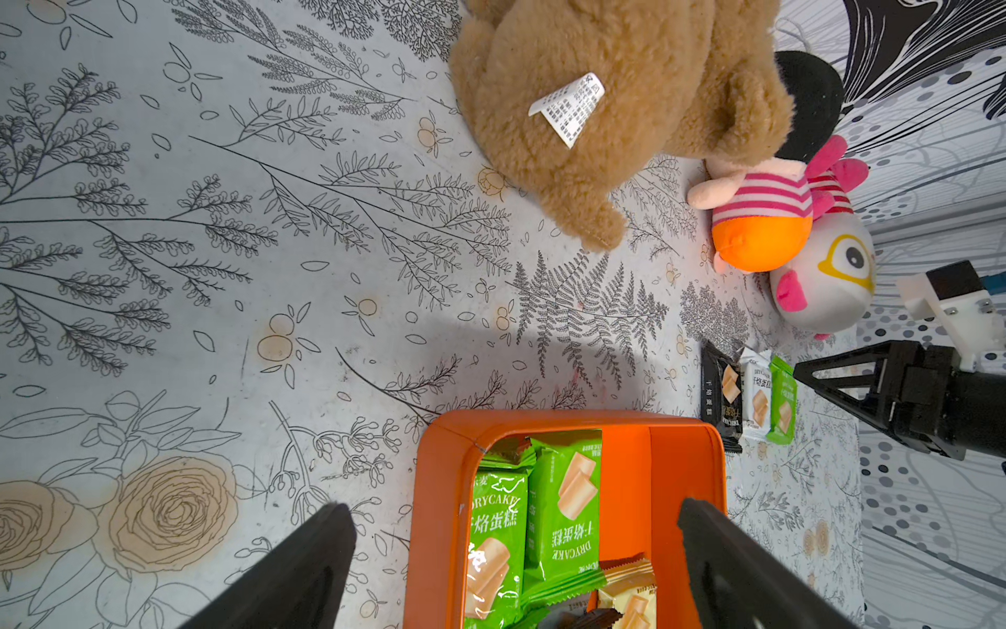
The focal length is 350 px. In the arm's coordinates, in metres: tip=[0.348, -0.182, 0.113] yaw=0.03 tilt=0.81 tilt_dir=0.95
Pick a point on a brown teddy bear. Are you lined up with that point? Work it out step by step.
Brown teddy bear: pixel (544, 180)
Going straight down, the gripper lands at: (399, 448)
Gap right in the image ≈ 0.057 m
Gap up in the image ≈ 0.131 m
Image right, in the arm's axes = (cos(yaw), sin(yaw)) = (cos(0.03), sin(0.03)) = (1.000, 0.030)
Image up, in the arm's axes = (-sin(yaw), cos(yaw)) = (-0.030, 1.000)
Move = gap right × image right + gap up × image up = 0.057 × (1.000, 0.030) + 0.131 × (-0.030, 1.000) = (0.053, 0.133) m
New position = tip + move = (0.348, -0.182) + (0.053, 0.133) = (0.401, -0.049) m
Length of the move = √(0.053² + 0.133²) = 0.143 m
Lined up (within 0.02 m)? 0.143 ≥ 0.02, so no
